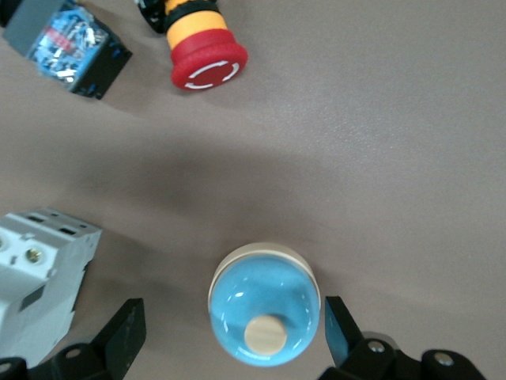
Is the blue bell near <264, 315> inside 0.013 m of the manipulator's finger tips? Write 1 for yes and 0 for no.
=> 0
